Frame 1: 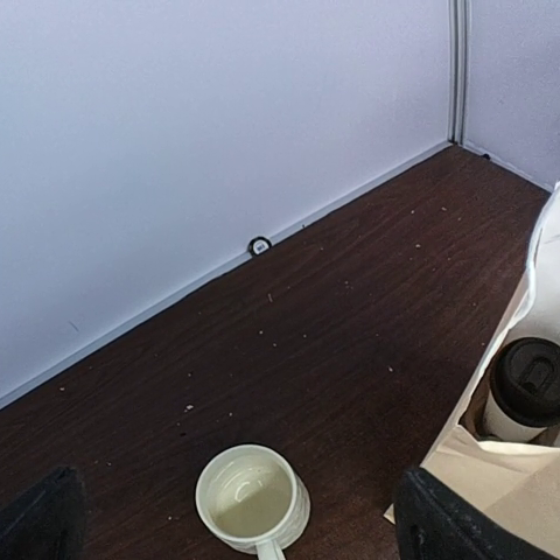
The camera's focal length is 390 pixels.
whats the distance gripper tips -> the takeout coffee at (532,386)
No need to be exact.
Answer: Close to 297 mm.
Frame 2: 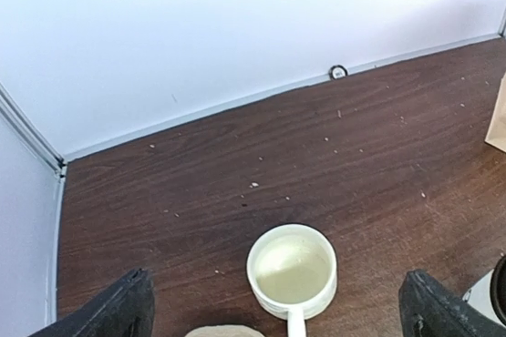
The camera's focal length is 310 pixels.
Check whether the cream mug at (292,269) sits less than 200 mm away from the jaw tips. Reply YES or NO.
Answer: NO.
